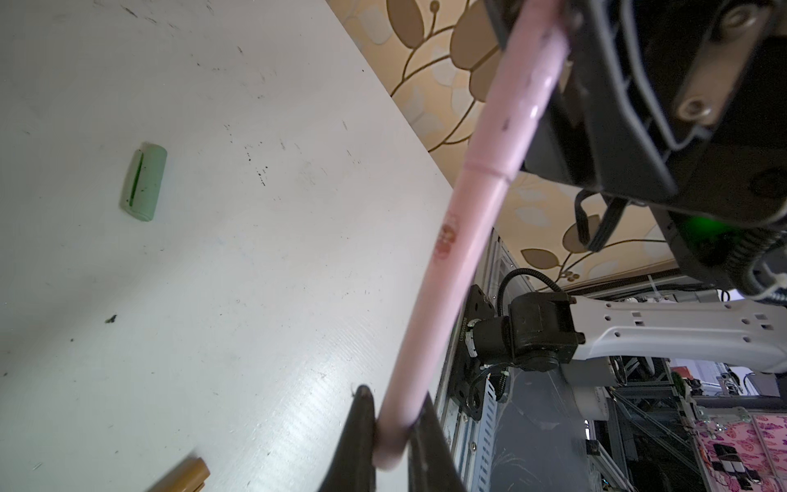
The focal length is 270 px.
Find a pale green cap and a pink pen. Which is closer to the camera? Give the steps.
Pale green cap: pixel (143, 183), depth ≈ 20.2 cm
Pink pen: pixel (460, 263), depth ≈ 6.4 cm
Comparison: 6.4 < 20.2
Closer to the camera: pink pen
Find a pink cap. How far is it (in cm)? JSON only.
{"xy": [524, 93], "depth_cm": 5.9}
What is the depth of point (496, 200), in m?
0.063
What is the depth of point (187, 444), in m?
0.179
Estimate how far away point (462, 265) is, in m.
0.064
